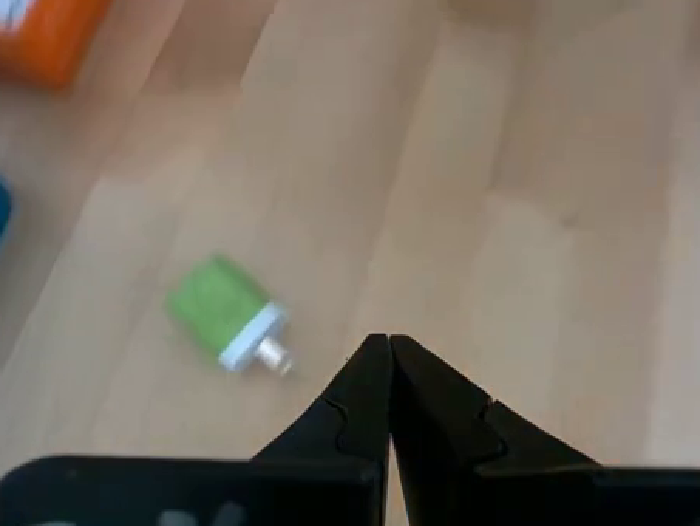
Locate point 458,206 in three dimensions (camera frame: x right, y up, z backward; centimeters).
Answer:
(5.4, 2.8, -25.7)

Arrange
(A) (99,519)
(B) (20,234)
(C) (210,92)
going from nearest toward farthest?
(A) (99,519) → (B) (20,234) → (C) (210,92)

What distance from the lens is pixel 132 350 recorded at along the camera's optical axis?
8.52 inches

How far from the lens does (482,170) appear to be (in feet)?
0.869

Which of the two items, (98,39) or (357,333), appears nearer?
(357,333)

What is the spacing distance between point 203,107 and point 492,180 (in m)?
0.156

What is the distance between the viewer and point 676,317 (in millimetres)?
250

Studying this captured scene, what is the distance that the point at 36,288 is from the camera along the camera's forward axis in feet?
0.724

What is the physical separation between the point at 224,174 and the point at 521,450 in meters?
0.217

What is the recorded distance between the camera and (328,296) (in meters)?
0.234

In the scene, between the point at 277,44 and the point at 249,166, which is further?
the point at 277,44

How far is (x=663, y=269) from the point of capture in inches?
10.14

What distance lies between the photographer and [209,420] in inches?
8.30

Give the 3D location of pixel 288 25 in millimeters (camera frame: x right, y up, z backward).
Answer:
(-35, 134, -282)

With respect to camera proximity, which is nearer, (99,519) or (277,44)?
(99,519)

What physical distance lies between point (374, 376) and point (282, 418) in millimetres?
145

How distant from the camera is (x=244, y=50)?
274 mm

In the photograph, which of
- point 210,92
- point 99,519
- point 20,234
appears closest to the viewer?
point 99,519

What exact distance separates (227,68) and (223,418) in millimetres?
181

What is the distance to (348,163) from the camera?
0.258 meters

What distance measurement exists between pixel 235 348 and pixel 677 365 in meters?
0.207

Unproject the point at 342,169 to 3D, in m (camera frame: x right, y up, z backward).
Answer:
(-0.004, 0.048, -0.257)

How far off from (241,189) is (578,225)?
172 mm
